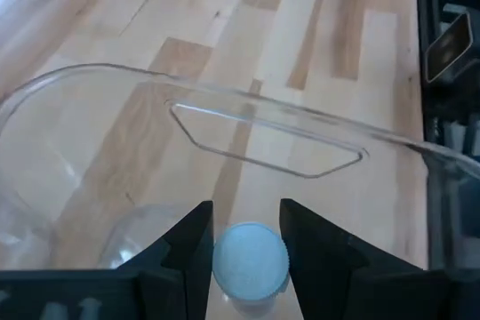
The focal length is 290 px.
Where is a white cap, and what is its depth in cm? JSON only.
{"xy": [250, 260], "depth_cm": 8.8}
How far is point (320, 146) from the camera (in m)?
0.218
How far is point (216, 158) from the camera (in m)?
0.209
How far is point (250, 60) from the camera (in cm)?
25.8
